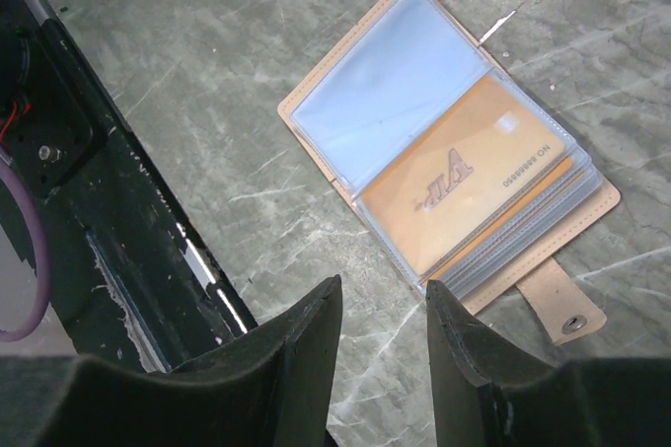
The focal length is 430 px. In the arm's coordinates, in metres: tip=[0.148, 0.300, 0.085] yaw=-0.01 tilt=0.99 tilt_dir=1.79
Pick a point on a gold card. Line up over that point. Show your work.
Gold card: pixel (487, 148)
Where the gripper would land: (435, 283)
Gap right in the image ≈ 0.030 m
Gap up in the image ≈ 0.061 m
Image right, in the arm's axes = (cos(yaw), sin(yaw)) = (cos(-0.01), sin(-0.01)) = (1.000, -0.010)
Image up, in the arm's axes = (-sin(yaw), cos(yaw)) = (0.010, 1.000)
Move = gap right * image right + gap up * image up = 0.030 * (1.000, -0.010) + 0.061 * (0.010, 1.000) = (0.031, 0.061) m
Target = tip + move = (0.148, 0.300) + (0.031, 0.061) = (0.179, 0.361) m
Distance to move = sqrt(0.031^2 + 0.061^2) = 0.068 m
Lined up to begin with (within 0.02 m)? 0.068 >= 0.02, so no
